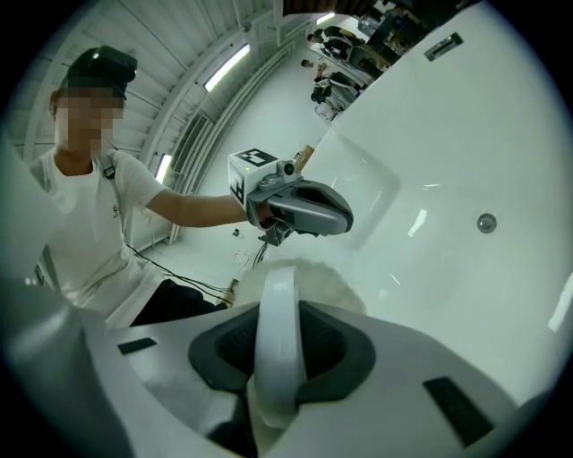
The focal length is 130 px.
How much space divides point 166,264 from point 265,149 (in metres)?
3.44

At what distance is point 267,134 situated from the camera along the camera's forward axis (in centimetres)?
267.0

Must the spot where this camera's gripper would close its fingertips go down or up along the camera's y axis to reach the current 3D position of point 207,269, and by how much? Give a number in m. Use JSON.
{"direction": "down", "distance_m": 0.827}

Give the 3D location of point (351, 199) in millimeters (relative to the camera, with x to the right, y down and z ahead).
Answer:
(363, -195, 702)

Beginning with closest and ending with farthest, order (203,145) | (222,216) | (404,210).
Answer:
(222,216) → (404,210) → (203,145)

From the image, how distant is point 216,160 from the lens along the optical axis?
2.76 m

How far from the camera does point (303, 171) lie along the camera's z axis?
0.76m

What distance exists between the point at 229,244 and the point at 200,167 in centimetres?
199.2

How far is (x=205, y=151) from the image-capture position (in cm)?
242.3

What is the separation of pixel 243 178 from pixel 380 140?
0.67 m

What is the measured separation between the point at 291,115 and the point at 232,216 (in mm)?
3540

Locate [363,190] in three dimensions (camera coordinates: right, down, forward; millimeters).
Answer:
(428, -240, 680)

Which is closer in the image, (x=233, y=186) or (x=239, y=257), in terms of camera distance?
(x=233, y=186)

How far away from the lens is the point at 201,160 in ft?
8.14

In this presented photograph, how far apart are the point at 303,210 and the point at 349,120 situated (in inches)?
27.42

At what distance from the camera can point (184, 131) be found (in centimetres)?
171.3

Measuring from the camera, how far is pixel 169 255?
2.62 metres

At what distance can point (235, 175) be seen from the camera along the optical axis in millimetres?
186

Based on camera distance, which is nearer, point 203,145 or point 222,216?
point 222,216

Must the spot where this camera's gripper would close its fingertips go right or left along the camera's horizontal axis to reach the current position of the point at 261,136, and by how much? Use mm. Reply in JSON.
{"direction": "left", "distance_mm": 555}

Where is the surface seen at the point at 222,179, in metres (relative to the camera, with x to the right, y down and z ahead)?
(-1.513, -1.288, 2.898)

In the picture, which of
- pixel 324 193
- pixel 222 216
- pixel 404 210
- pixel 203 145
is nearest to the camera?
pixel 324 193

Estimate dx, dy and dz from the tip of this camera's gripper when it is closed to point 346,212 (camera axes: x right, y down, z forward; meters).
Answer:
(0.077, -0.078, 0.042)

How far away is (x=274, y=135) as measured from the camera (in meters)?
2.69

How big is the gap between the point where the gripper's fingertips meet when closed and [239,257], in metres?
3.51

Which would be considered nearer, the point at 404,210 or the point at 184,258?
the point at 404,210

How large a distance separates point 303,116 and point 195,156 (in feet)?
8.48
